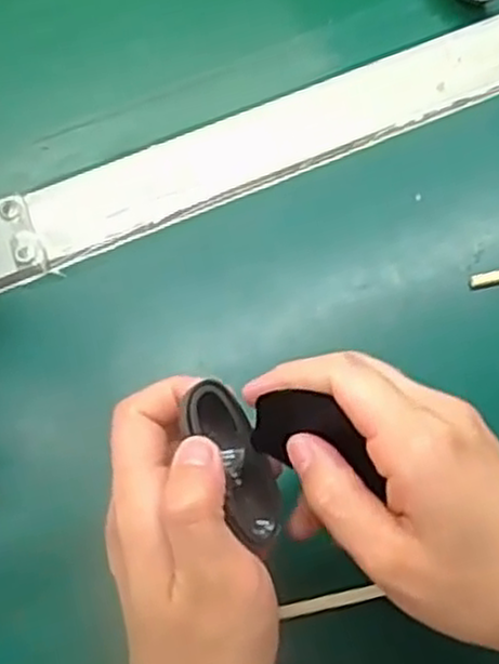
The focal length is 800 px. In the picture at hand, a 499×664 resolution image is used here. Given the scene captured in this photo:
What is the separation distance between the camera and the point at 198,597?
9.92 inches

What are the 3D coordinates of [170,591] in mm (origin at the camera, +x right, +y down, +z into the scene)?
(-25, 82, 254)

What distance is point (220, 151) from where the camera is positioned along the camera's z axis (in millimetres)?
404

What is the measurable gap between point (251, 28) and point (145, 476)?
0.874 ft

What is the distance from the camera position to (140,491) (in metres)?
0.267

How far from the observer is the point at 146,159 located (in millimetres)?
406

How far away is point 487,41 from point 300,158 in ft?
0.392

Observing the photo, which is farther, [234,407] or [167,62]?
[167,62]

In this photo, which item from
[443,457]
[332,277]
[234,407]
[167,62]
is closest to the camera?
[443,457]

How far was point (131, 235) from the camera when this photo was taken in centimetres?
39.2

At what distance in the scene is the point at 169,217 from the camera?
0.397 meters

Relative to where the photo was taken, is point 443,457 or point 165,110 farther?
point 165,110

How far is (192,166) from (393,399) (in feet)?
0.644

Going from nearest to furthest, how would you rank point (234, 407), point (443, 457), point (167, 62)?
1. point (443, 457)
2. point (234, 407)
3. point (167, 62)

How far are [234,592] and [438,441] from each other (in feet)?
0.262

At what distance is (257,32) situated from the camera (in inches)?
16.77

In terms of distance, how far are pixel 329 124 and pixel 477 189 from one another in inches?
3.18

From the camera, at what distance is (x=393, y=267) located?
15.04 inches

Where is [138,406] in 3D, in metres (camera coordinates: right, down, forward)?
(-0.039, 0.026, 0.282)

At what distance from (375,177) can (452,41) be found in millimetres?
91

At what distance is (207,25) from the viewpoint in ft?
1.411

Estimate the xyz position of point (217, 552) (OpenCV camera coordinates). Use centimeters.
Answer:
(-1.0, 6.9, 25.1)

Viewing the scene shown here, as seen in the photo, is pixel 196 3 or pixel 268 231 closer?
pixel 268 231
